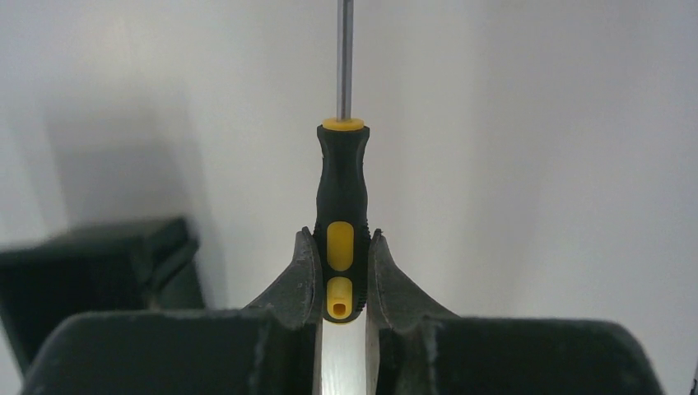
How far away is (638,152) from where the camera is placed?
0.292 metres

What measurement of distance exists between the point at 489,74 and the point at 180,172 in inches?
10.41

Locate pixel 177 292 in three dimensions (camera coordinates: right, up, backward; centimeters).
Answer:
(-13.8, -7.5, -28.0)

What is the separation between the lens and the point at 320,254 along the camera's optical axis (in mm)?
113

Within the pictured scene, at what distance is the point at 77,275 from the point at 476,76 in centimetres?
33.2

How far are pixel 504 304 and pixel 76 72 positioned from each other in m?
0.413

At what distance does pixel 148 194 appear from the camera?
0.999ft

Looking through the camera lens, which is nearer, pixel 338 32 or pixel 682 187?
pixel 338 32

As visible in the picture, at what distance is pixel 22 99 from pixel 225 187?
6.82 inches

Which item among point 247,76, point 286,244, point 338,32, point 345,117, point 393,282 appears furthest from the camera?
point 286,244

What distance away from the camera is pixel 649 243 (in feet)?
1.029

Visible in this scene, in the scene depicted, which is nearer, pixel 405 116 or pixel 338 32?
pixel 338 32

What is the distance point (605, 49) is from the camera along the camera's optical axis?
27.2 centimetres

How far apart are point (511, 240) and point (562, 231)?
45 millimetres

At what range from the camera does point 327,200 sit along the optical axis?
0.409 ft

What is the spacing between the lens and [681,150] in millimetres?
293

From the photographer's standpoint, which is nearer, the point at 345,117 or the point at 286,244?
the point at 345,117

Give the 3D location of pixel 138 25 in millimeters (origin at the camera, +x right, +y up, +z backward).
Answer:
(-163, 132, -269)

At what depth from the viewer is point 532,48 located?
0.272 meters

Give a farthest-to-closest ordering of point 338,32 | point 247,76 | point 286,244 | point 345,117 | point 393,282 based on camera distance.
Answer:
point 286,244 > point 247,76 > point 338,32 > point 345,117 > point 393,282

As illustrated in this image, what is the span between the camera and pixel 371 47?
0.272 m

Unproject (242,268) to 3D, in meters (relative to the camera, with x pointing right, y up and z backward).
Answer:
(-0.099, -0.064, -0.321)

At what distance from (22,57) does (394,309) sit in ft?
1.179
